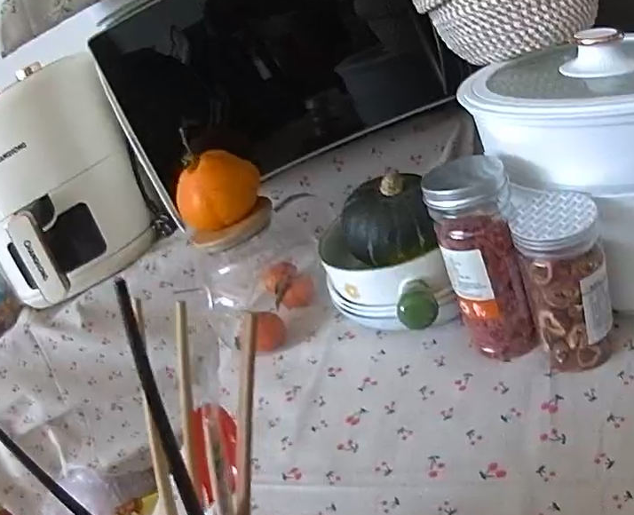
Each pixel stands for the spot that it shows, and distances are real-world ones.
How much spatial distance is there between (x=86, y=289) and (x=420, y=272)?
45.9cm

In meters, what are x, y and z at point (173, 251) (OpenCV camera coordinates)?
(-0.179, -0.013, 0.672)

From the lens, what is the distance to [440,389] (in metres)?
0.395

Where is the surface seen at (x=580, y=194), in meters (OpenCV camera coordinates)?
(0.166, -0.047, 0.324)

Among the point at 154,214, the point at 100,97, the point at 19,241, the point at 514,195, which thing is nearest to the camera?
the point at 514,195

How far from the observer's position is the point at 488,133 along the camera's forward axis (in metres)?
0.379

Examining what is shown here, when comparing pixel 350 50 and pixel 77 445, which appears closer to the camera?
pixel 350 50

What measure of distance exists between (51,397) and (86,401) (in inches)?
2.06

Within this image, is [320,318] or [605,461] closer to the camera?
[605,461]

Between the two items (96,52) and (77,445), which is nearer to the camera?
(96,52)

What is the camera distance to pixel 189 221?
501 mm

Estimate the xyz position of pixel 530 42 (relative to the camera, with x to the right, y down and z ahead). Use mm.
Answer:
(171, -195, 422)

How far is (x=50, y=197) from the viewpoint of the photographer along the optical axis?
621 mm

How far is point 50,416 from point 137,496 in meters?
0.170

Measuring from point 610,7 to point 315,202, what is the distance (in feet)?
1.596

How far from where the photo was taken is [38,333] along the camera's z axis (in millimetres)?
667

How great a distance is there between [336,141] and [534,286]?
34.1 cm

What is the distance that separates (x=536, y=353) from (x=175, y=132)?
42.8 centimetres

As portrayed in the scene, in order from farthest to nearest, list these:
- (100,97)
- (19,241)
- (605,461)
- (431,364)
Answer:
(100,97), (19,241), (431,364), (605,461)

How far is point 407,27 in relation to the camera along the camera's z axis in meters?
0.582

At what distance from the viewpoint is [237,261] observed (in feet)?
1.674

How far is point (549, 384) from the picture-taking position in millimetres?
354

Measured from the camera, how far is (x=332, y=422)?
414mm
